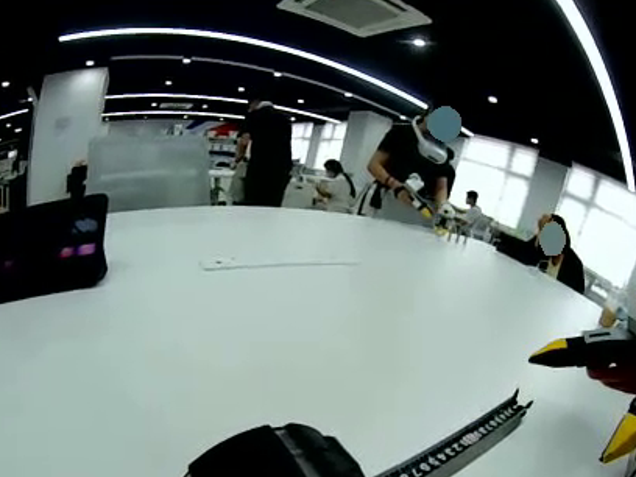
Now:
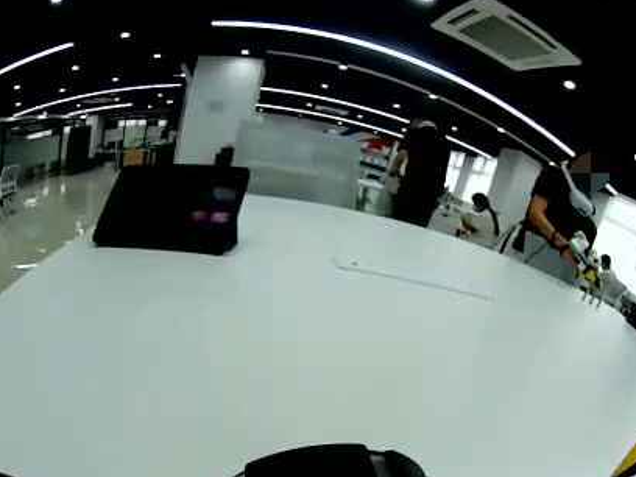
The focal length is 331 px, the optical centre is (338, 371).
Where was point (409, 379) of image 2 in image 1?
[292, 358]
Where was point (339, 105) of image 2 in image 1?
[183, 99]
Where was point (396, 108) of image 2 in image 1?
[241, 91]
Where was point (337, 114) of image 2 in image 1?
[182, 108]
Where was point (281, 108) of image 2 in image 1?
[126, 113]
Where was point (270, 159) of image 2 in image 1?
[122, 170]
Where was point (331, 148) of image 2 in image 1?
[179, 146]
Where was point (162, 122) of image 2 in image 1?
[12, 153]
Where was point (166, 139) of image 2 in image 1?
[17, 171]
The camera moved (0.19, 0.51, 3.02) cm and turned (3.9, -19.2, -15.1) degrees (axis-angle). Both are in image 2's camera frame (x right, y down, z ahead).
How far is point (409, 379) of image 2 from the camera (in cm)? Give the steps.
Match in image 1: (292, 358)
Lens distortion: small
Without the rotation = (292, 358) rotated by (-3.9, 19.2, 15.1) degrees = (405, 384)
Disparity in y = 384 − 379 = 5 px, too small to triangulate
Depth ≈ 29.1 cm
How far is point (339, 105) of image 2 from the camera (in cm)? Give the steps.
Match in image 1: (183, 99)
Lens distortion: too large to triangulate
Depth ≈ 500.1 cm
